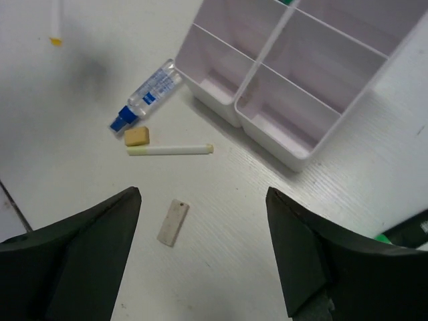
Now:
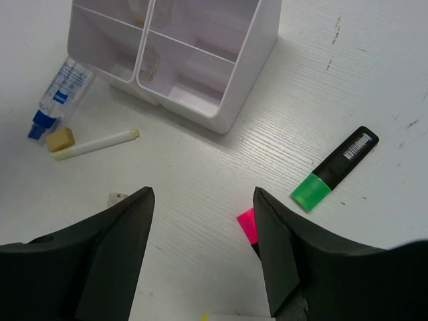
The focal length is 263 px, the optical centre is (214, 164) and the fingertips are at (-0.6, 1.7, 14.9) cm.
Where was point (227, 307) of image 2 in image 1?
out of view
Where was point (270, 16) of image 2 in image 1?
[382, 75]
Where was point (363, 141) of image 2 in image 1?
out of view
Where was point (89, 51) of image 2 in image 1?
[189, 65]
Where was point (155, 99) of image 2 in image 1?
[240, 123]
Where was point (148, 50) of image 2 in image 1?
[253, 80]
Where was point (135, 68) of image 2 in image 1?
[236, 94]
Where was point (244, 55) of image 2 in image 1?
[351, 109]
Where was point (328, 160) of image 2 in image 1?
[402, 227]
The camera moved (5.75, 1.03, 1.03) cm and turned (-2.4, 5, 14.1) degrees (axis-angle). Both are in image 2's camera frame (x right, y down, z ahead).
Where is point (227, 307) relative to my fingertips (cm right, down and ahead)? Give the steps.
Match in image 1: out of view, so can't triangulate
Estimated depth ≈ 28.0 cm
Right of the camera ≈ 1.4 cm
Down from the camera ≈ 15.4 cm
From the fingertips = (right, down, depth) − fingertips = (1.4, 15.4, 28.0) − (-0.6, 1.7, 14.9) = (2.0, 13.7, 13.1) cm
Between the fingers? no
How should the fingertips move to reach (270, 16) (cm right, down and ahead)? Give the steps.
Match in image 1: (382, 75)
Lens distortion: small
With the camera's turn undone = (382, 75) rotated by (2.4, -5, -14.1) degrees = (327, 32)
Disparity in x = 327 − 270 = 57 px
Pixels from centre = 327 − 214 = 113 px
Depth = (focal length × move right − pixels from centre × move ahead) / disparity = (263 × 5.75 − 113 × 1.03) / 57 = (1512.25 − 116.39) / 57 = 1395.86 / 57 = 24.5 cm
Right of the camera ≈ 5.3 cm
Down from the camera ≈ -14.0 cm
From the fingertips = (right, down, depth) − fingertips = (5.3, -14.0, 24.5) − (-0.6, 1.7, 14.9) = (5.9, -15.7, 9.6) cm
Between the fingers? no
